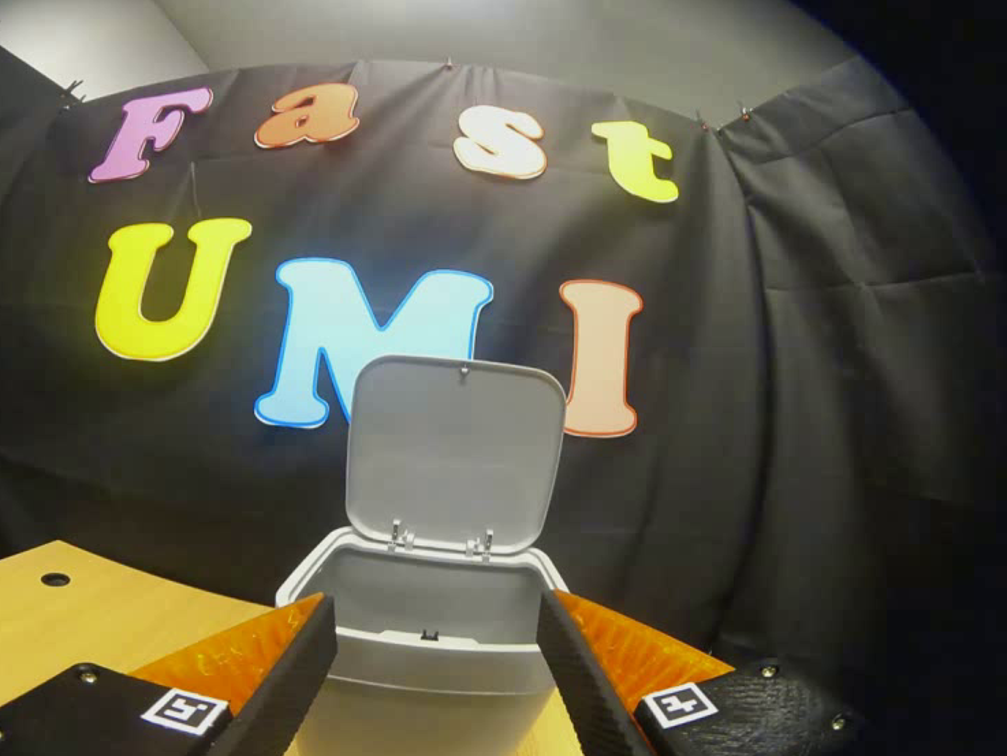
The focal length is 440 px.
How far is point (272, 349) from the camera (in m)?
0.611
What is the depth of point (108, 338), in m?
0.550
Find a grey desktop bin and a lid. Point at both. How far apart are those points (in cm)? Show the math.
Grey desktop bin: at (433, 570), depth ≈ 38.2 cm
Lid: at (458, 420), depth ≈ 37.3 cm
Offset in the image plane ≈ 16.1 cm
Depth offset = 38.2 - 37.3 = 0.9 cm
Distance = √(offset in the image plane² + depth offset²) = √(16.1² + 0.9²) = 16.1 cm
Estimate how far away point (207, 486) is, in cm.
59.1
